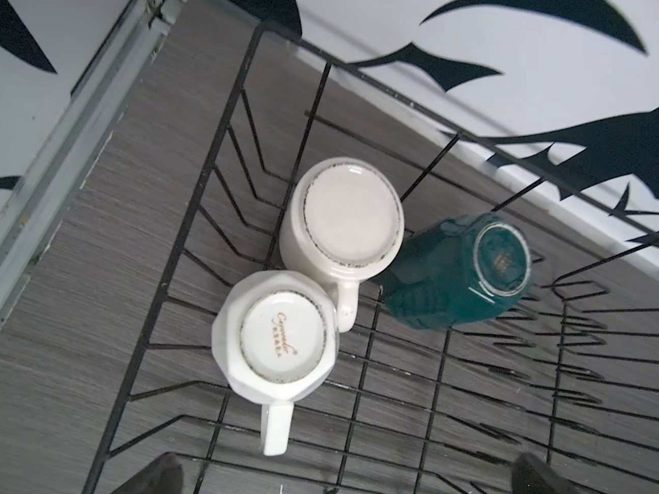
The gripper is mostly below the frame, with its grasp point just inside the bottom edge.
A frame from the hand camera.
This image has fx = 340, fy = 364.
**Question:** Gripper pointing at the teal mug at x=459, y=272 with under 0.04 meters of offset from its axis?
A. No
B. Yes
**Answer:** A. No

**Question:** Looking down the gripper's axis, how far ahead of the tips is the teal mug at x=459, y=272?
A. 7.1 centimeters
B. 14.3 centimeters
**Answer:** B. 14.3 centimeters

